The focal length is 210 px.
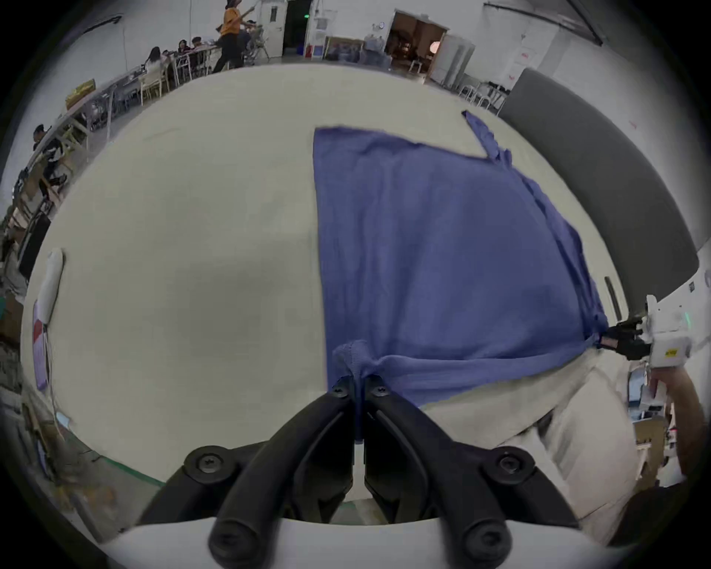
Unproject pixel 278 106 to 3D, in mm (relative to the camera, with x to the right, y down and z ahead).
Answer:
(-175, -403, 340)

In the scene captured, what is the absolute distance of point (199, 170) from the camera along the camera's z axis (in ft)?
0.721

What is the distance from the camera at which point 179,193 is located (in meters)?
0.198

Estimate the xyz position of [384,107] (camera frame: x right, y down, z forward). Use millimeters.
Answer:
(75, -465, 419)

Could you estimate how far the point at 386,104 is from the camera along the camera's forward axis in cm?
43.6

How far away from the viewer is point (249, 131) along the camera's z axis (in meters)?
0.277

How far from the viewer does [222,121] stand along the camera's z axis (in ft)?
0.951

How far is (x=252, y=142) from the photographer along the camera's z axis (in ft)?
0.856

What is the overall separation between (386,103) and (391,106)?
0.090 feet

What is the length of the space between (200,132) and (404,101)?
58.5 cm

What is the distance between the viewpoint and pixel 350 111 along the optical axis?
1.200 feet

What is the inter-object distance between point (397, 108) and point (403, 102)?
100 millimetres

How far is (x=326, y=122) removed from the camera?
1.050 feet

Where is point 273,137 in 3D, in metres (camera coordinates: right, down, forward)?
(-0.135, -0.243, 0.274)

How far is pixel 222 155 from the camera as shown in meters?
0.239
